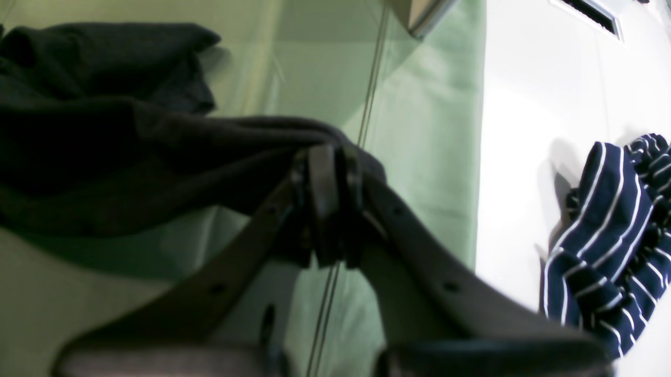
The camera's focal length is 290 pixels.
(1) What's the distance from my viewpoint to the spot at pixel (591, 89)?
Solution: 50.0 centimeters
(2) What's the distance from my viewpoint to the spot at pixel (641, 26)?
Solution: 61.5 centimeters
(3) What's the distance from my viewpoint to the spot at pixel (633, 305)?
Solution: 34.6 centimeters
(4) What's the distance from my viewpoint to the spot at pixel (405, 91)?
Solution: 36.5 centimeters
